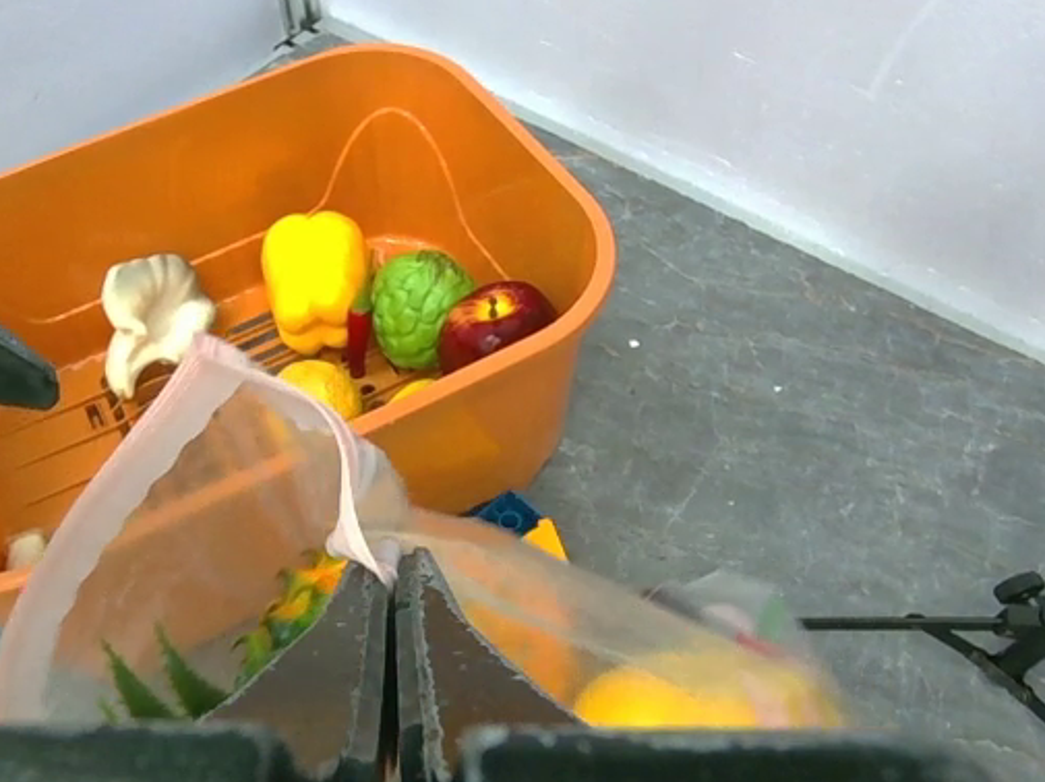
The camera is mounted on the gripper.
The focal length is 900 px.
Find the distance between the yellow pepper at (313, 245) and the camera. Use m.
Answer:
It's about 0.568 m away.
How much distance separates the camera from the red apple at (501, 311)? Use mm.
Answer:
491 mm or so.
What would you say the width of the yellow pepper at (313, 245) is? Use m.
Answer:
Something like 0.064 m.
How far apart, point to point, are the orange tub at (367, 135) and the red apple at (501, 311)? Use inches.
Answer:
Roughly 7.2 in in a straight line.
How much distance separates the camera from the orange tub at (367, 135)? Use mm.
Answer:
About 589 mm from the camera.
